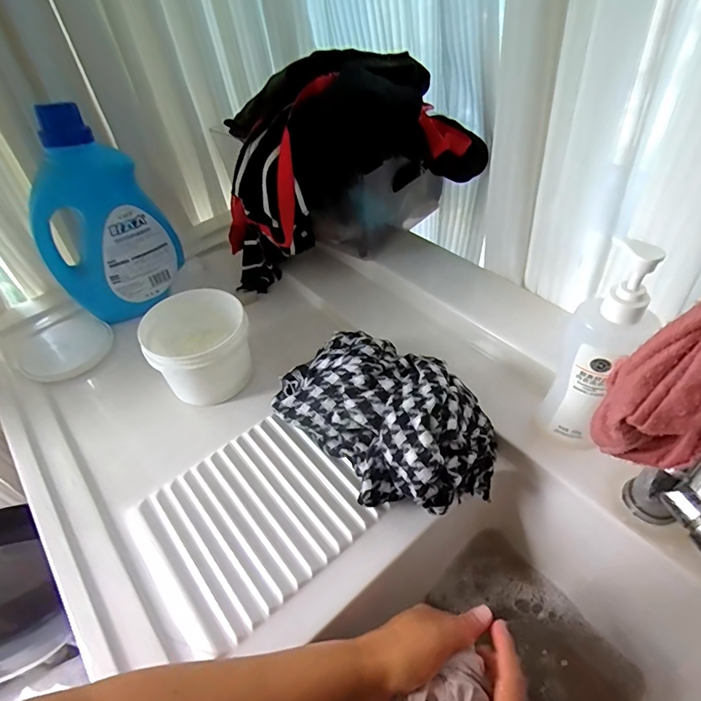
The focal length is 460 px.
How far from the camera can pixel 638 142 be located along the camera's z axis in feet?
1.343

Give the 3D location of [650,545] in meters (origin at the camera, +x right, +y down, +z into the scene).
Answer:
(0.274, 0.178, 0.416)

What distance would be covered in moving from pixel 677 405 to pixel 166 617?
53.0 cm

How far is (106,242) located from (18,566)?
66.3 cm

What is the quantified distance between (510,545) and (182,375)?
0.441 metres

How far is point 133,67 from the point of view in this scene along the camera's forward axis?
61.5cm

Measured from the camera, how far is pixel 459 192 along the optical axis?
0.688 meters

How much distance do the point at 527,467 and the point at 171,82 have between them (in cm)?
70.2

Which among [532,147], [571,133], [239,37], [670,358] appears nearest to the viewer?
[670,358]

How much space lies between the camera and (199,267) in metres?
0.676

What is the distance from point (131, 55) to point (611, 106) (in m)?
0.598

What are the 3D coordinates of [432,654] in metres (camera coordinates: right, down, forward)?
(0.063, 0.233, 0.350)

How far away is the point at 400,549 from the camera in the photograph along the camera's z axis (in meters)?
0.445

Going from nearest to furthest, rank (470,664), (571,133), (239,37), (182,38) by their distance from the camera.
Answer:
(470,664)
(571,133)
(182,38)
(239,37)

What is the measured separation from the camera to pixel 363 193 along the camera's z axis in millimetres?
581

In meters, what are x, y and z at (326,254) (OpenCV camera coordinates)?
(-0.036, -0.147, 0.701)

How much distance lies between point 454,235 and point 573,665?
1.899 feet

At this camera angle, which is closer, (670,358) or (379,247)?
(670,358)

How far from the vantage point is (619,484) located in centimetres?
45.0

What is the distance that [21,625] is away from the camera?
928mm

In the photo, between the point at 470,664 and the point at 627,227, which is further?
the point at 627,227

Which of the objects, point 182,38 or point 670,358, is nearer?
point 670,358

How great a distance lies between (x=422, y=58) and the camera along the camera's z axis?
644 millimetres
